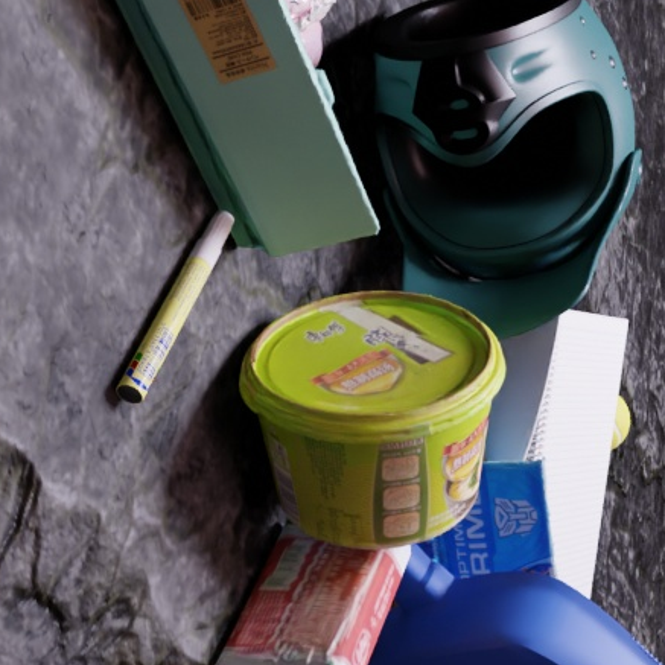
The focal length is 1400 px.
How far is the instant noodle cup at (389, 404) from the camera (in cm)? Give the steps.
Opposite edges: (240, 379), (504, 379)
Actual size ≈ 14.9 cm
Size in the image = 504 - 240 = 264 px
Depth = focal length * actual size / size in the image = 1400 * 14.9 / 264 = 79.0 cm
